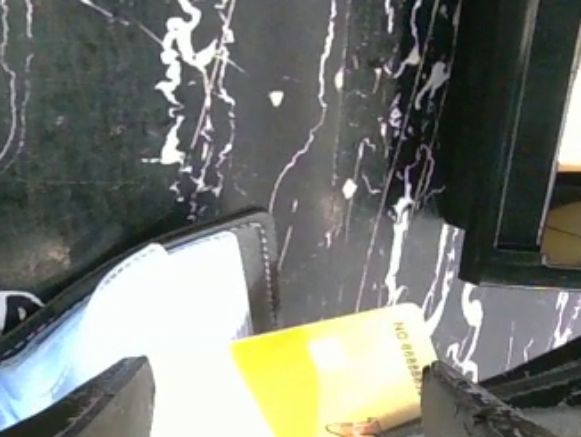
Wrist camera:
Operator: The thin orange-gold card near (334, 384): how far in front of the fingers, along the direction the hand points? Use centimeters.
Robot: Looks like 1.9 cm.
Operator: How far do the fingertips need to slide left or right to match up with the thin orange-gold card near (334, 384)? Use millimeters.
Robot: Approximately 13 mm right.
